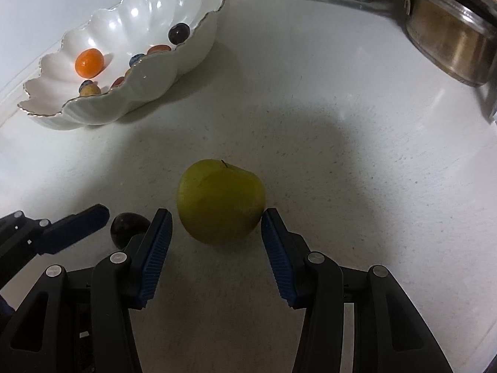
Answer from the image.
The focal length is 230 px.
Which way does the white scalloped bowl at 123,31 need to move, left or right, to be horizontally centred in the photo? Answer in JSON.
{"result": "right"}
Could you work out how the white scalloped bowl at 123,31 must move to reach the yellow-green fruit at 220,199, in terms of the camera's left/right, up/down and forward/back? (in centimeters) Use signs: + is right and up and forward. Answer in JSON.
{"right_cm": 15, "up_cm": -22, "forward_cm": -21}
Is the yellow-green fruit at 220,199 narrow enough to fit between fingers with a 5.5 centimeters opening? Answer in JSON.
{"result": true}
